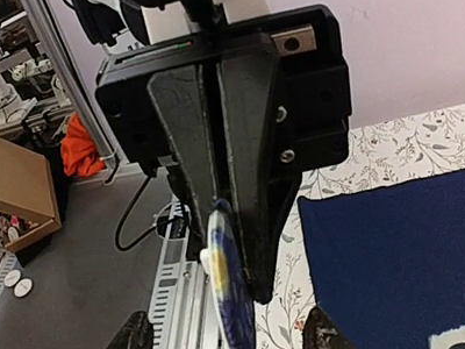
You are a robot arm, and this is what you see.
Prompt: Determine how far the end effector tips are from the brooch.
Response: 0.020 m

